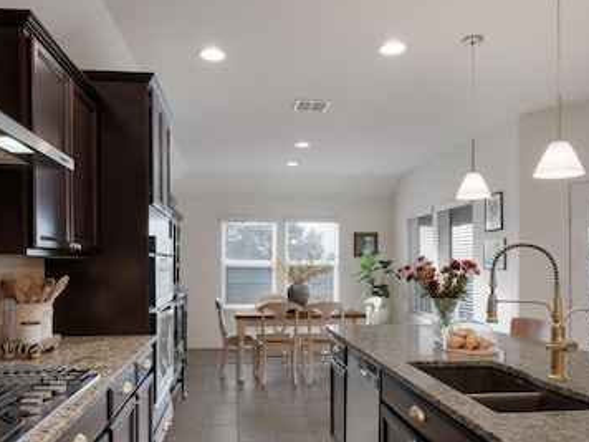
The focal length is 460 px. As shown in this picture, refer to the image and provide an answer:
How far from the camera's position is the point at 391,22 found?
8.99 feet

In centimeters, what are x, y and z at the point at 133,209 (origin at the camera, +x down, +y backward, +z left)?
(-6, -271, 96)

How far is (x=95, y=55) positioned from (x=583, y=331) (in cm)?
457

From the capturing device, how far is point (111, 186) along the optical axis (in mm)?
2721

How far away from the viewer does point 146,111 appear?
2799 mm

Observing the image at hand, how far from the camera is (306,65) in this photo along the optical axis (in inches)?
131

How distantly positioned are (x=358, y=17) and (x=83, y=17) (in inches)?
58.4

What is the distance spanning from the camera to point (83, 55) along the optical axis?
9.53ft

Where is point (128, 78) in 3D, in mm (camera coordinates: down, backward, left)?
(-835, -2813, 999)

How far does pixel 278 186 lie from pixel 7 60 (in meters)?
5.56

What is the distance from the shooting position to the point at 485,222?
5.05 metres

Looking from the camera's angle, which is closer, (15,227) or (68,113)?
(15,227)

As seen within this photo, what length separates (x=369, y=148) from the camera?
5.65 m

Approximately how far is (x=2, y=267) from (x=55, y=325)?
513mm

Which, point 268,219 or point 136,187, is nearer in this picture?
point 136,187

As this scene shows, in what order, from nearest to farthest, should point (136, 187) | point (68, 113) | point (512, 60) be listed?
point (68, 113) → point (136, 187) → point (512, 60)

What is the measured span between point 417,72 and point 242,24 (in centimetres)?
136

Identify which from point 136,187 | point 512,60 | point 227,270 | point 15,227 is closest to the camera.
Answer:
point 15,227

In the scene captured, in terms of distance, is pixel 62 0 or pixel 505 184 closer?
pixel 62 0

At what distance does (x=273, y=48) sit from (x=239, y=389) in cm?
333

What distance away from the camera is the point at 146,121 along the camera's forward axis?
2.79m

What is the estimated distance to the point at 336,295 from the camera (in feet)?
25.1

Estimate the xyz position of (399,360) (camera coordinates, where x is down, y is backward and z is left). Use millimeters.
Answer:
(639, -2043, -476)
